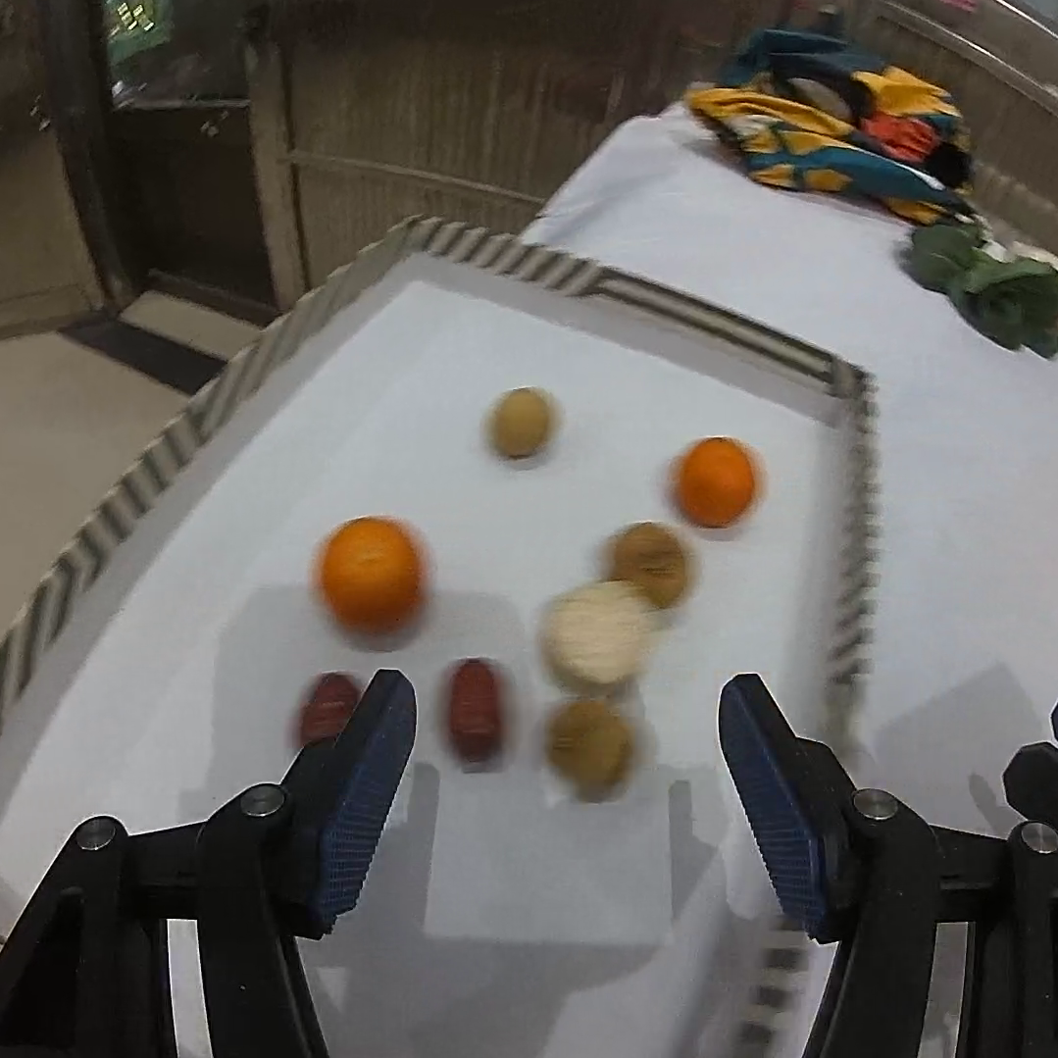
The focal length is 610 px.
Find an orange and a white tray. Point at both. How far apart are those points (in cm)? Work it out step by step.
Orange: at (374, 567), depth: about 15.9 cm
White tray: at (548, 982), depth: about 12.9 cm
Gap across the image: about 11.9 cm
Depth gap = 15.9 - 12.9 = 3.0 cm
Distance = sqrt(gap across the image^2 + depth gap^2) = sqrt(11.9^2 + 3.0^2) = 12.3 cm
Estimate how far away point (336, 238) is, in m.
0.96
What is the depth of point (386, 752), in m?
0.10
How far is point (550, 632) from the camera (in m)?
0.17
